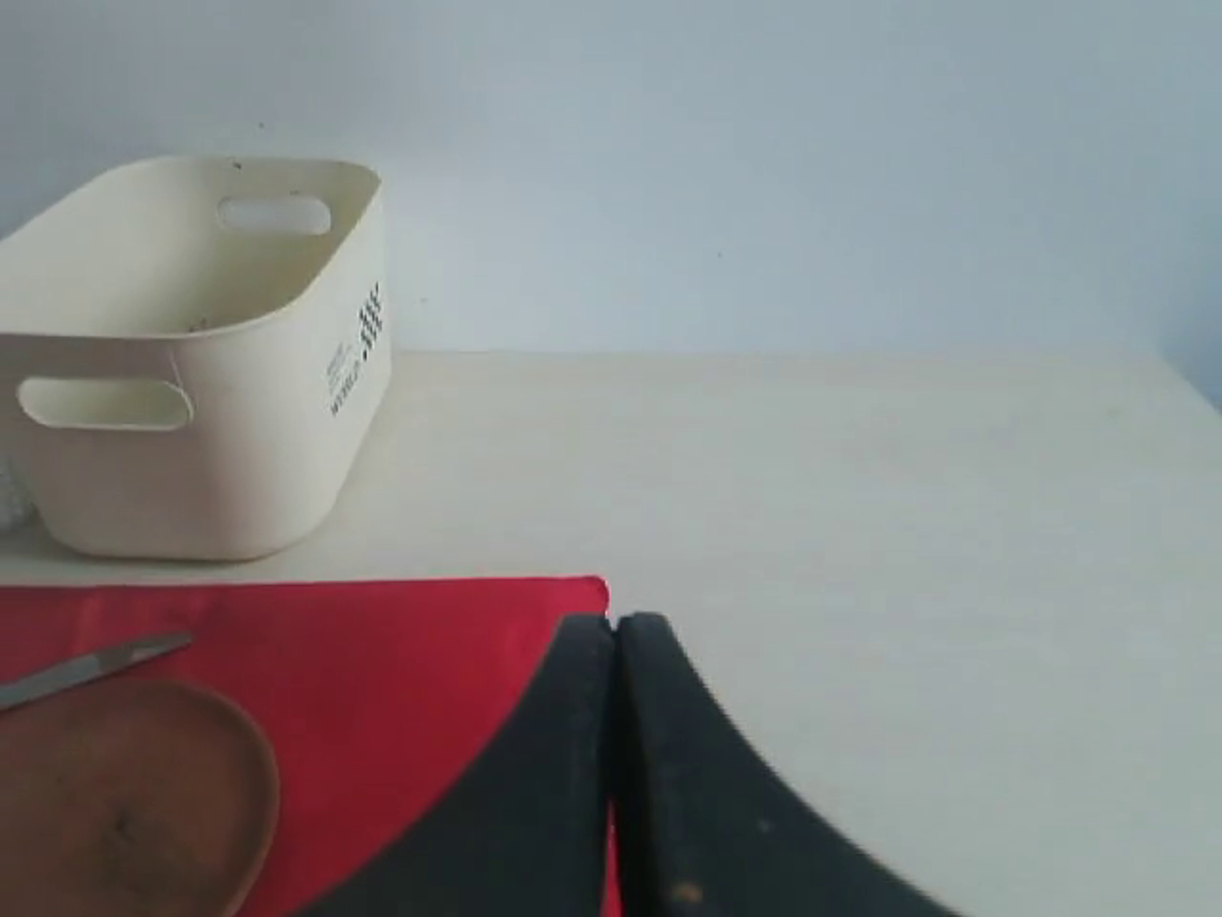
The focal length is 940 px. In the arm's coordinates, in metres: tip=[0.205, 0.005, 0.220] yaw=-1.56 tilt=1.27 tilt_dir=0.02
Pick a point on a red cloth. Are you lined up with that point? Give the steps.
Red cloth: at (379, 686)
Going straight down, the gripper lands: below the image
Error right in the image ≈ -0.104 m
Error up in the image ≈ 0.192 m
Image right, in the arm's axes = (cos(yaw), sin(yaw)) = (cos(-1.56), sin(-1.56)) = (0.011, -1.000)
Image up, in the arm's axes = (-sin(yaw), cos(yaw)) = (1.000, 0.011)
Move = error right × image right + error up × image up = -0.104 × (0.011, -1.000) + 0.192 × (1.000, 0.011) = (0.191, 0.106) m
Goal = tip + move = (0.205, 0.005) + (0.191, 0.106) = (0.396, 0.111) m
Distance to move = √(0.191² + 0.106²) = 0.218 m
Lined up (within 0.02 m)? 0.218 ≥ 0.02, so no
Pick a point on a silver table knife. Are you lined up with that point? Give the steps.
Silver table knife: at (90, 667)
Going straight down, the gripper lands: below the image
Error right in the image ≈ -0.237 m
Error up in the image ≈ 0.203 m
Image right, in the arm's axes = (cos(yaw), sin(yaw)) = (cos(-1.56), sin(-1.56)) = (0.011, -1.000)
Image up, in the arm's axes = (-sin(yaw), cos(yaw)) = (1.000, 0.011)
Move = error right × image right + error up × image up = -0.237 × (0.011, -1.000) + 0.203 × (1.000, 0.011) = (0.200, 0.239) m
Goal = tip + move = (0.205, 0.005) + (0.200, 0.239) = (0.405, 0.244) m
Distance to move = √(0.200² + 0.239²) = 0.312 m
Lined up (within 0.02 m)? 0.312 ≥ 0.02, so no
